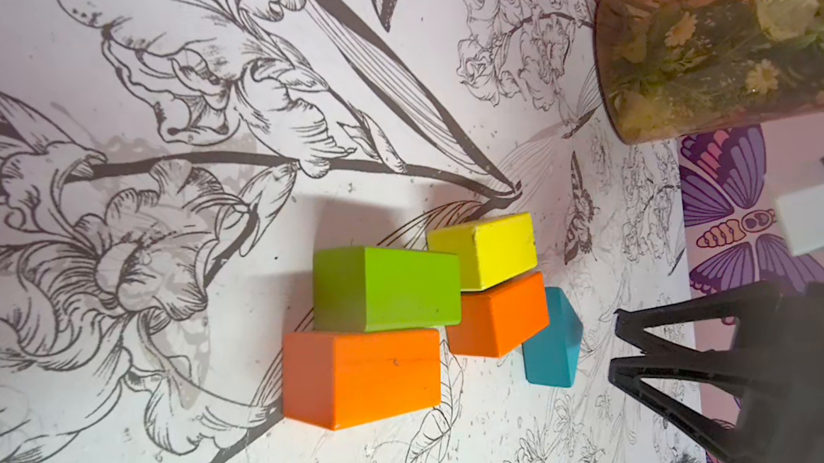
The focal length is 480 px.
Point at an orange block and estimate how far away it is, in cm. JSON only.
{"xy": [358, 379], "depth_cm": 16.7}
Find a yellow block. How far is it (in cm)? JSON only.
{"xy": [495, 243], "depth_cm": 23.9}
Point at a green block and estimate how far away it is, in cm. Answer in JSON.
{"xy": [377, 287], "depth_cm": 17.6}
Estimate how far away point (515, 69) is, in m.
0.33
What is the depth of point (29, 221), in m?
0.13
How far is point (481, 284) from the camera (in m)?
0.23
